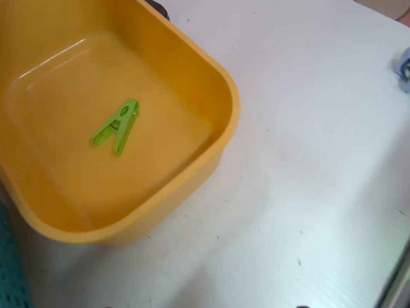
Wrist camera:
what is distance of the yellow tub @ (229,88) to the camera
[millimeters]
194 mm

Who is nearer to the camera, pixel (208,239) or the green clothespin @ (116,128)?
pixel (208,239)

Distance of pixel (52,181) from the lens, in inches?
8.9 in

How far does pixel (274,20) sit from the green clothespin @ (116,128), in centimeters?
23.3 cm

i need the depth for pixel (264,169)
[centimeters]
23.5 cm

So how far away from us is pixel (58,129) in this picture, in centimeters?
25.4 cm

